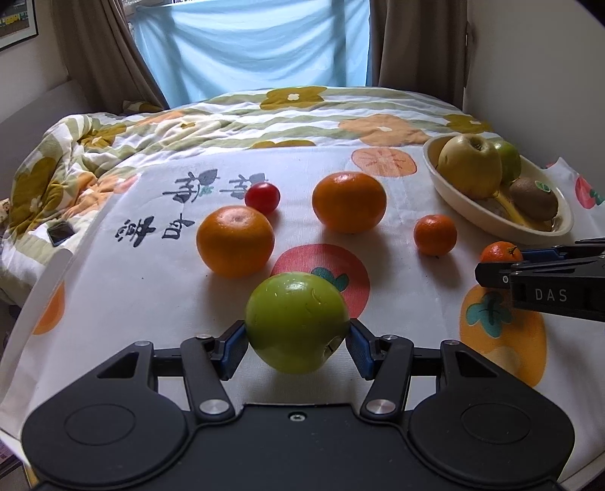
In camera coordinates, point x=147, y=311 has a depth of 7.8 in.
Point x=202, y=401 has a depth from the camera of 2.5 in.
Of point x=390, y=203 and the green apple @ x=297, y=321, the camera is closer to the green apple @ x=297, y=321.
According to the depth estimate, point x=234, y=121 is 36.7 in from the camera.
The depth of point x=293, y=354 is 4.7 in.
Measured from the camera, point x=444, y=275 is 8.0 in away.
